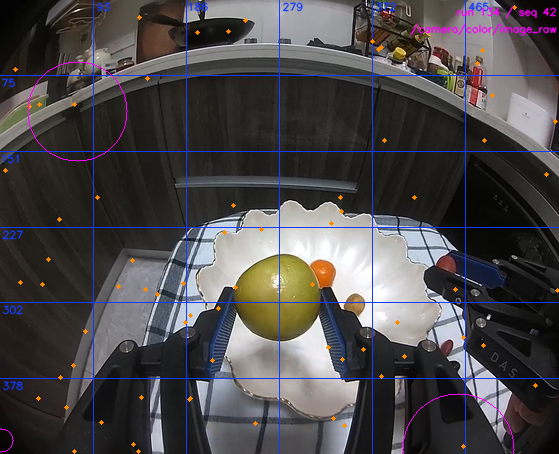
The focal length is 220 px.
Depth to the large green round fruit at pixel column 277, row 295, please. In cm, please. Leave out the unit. 9.7
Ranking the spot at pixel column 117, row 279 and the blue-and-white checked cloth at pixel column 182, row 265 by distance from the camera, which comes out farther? spot at pixel column 117, row 279
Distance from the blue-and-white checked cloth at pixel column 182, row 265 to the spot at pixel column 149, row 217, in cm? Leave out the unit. 55.5
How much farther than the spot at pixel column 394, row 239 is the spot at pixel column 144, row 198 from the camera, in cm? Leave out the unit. 37.1
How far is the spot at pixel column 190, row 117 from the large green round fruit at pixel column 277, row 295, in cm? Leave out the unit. 56.9
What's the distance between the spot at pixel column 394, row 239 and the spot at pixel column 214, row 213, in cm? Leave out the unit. 57.8
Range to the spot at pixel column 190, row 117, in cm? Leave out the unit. 47.9
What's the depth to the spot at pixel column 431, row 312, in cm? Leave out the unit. 19.3
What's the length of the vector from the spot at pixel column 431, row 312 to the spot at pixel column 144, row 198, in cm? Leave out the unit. 82.9
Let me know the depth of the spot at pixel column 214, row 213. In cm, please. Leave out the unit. 70.3
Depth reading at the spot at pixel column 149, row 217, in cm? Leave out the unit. 71.5
